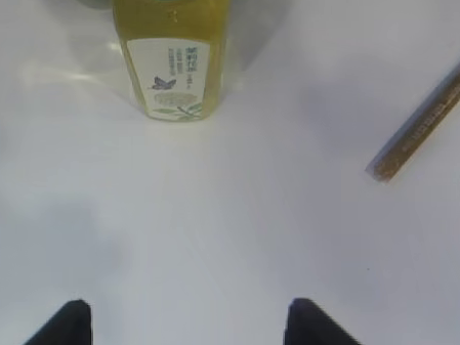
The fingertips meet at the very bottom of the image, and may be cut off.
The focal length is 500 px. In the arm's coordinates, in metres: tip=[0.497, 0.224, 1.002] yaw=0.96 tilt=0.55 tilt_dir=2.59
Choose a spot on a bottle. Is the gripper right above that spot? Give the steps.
Bottle: at (169, 13)
Where the gripper would land: (192, 307)
Error right in the picture ≈ -0.012 m
Error up in the picture ≈ 0.142 m
Picture right, in the arm's axes = (cos(yaw), sin(yaw)) = (cos(0.96), sin(0.96)) = (0.574, 0.819)
Picture up, in the arm's axes = (-sin(yaw), cos(yaw)) = (-0.819, 0.574)
Move = error right · picture right + error up · picture up = -0.012 · (0.574, 0.819) + 0.142 · (-0.819, 0.574) = (-0.123, 0.072) m
Goal = tip + move = (0.497, 0.224) + (-0.123, 0.072) = (0.374, 0.296) m
Distance to move = √((-0.123)² + 0.072²) = 0.143 m
Lined up (within 0.02 m)? 0.143 ≥ 0.02, so no
